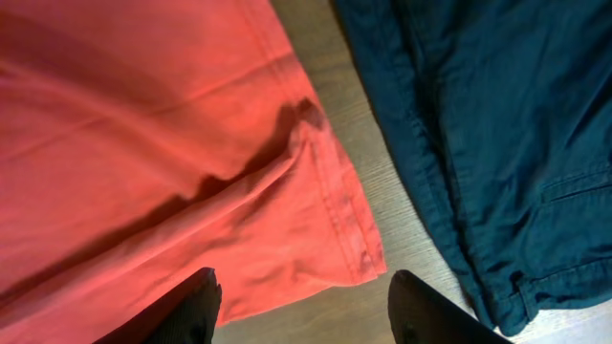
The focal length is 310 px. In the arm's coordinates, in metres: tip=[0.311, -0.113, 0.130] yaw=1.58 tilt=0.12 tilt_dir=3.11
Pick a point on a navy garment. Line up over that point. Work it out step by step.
Navy garment: pixel (485, 72)
Going straight down, the gripper lands at: (303, 162)
Error right in the image: about 0.113 m
Error up in the image: about 0.063 m
Image right, in the arm's axes = (cos(yaw), sin(yaw)) = (cos(1.58), sin(1.58)) = (-0.009, 1.000)
Image up, in the arm's axes = (-sin(yaw), cos(yaw)) = (-1.000, -0.009)
Move = error right * image right + error up * image up = 0.113 * (-0.009, 1.000) + 0.063 * (-1.000, -0.009) = (-0.064, 0.112) m
New position = tip + move = (0.311, -0.113) + (-0.064, 0.112) = (0.247, -0.001) m
Length of the move = sqrt((-0.064)^2 + 0.112^2) = 0.129 m
Lined up to begin with (within 0.02 m)? 0.129 >= 0.02, so no
